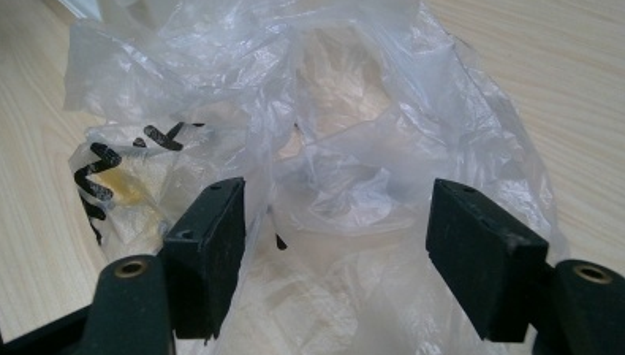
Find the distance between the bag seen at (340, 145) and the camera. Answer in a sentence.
The z-distance from the camera to the bag seen at (340, 145) is 0.209 meters.

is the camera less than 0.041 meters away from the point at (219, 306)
no

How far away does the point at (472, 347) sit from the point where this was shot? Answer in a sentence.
The camera sees the point at (472, 347) at a depth of 0.156 meters.

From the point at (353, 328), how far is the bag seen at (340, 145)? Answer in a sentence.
The distance of the point at (353, 328) from the bag seen at (340, 145) is about 0.102 meters.

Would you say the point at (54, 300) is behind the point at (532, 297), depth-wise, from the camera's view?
yes

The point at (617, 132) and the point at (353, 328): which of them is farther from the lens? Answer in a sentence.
Measured from the camera, the farther of the point at (617, 132) and the point at (353, 328) is the point at (617, 132).

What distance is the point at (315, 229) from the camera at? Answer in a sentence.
The camera's distance to the point at (315, 229) comes out to 0.188 meters.

